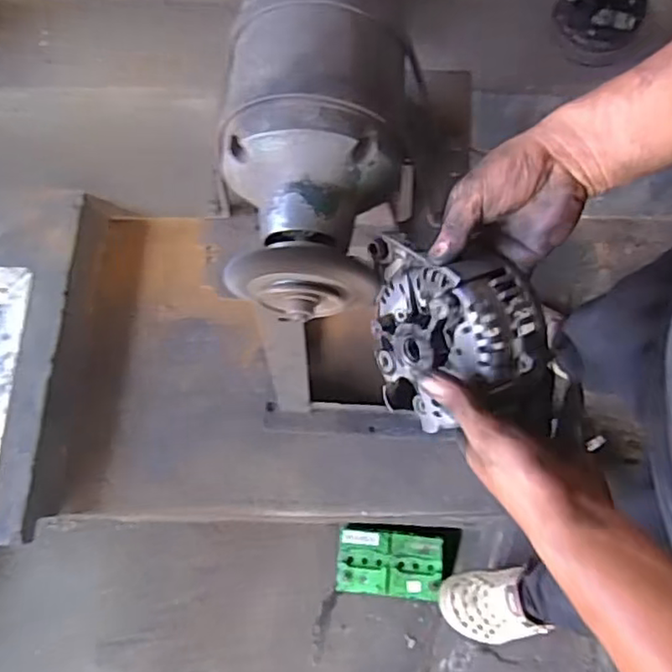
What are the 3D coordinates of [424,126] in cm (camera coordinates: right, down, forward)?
(10.4, -24.7, 72.6)

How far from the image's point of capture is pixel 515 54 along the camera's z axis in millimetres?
1022

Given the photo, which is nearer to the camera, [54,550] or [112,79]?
[112,79]

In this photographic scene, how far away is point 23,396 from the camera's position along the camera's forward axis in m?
1.362

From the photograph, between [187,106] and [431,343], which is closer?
[431,343]

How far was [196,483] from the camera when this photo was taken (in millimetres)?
1395

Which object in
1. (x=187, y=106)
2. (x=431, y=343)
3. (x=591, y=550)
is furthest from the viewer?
(x=187, y=106)

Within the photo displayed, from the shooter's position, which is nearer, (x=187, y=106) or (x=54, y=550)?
(x=187, y=106)

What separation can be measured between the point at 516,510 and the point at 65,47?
3.589 ft

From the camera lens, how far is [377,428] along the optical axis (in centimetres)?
141.5

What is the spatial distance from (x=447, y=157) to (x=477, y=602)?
909mm

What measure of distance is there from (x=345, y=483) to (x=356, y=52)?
1.027 meters

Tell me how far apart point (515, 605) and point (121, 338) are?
975 millimetres

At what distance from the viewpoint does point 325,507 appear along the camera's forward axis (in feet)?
4.540

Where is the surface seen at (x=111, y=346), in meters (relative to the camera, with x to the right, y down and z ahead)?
(-0.490, 0.013, 1.442)

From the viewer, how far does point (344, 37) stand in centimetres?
51.7

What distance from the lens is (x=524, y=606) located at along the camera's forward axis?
1216mm

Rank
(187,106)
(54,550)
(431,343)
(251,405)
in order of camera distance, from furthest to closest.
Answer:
(54,550) > (251,405) > (187,106) > (431,343)

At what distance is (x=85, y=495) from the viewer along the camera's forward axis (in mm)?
1377

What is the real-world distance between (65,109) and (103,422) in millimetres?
643

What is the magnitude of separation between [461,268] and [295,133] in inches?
6.60

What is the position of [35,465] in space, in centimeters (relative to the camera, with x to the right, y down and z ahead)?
(-60.1, 25.1, 134.1)

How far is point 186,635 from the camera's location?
2.055m
